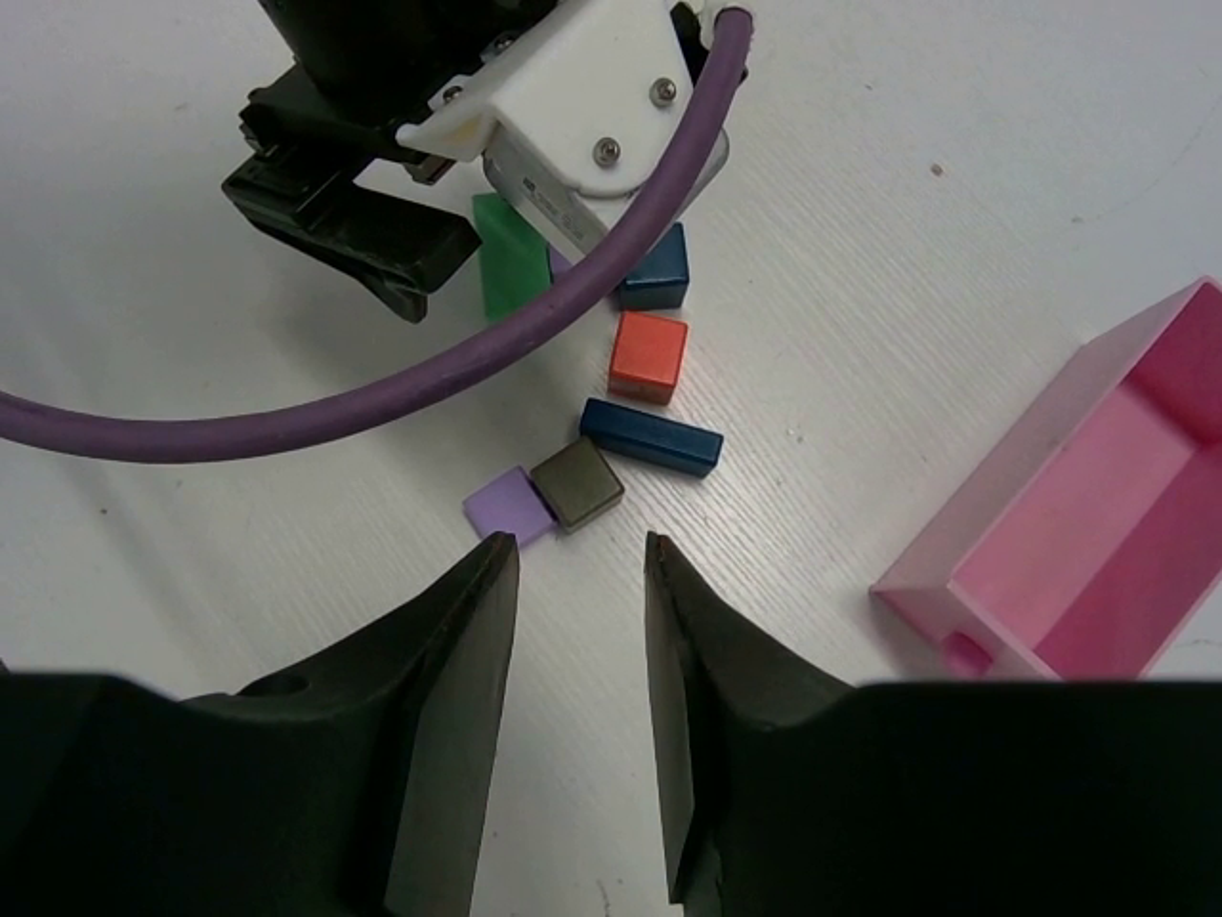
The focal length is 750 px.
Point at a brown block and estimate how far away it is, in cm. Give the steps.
Position in the image: (579, 484)
Opposite edges: (556, 453), (597, 515)
Size in pixels = √((597 − 556)² + (515 − 453)²) = 74 px
Physical size ≈ 3.1 cm
Distance from the camera = focal length × physical size / size in pixels = 750 × 3.1 / 74 = 31.4 cm
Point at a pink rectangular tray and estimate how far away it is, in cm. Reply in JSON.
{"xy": [1089, 554], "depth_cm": 33.8}
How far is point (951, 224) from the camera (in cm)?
36.6
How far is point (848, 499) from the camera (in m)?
0.340
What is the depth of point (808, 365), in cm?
35.1
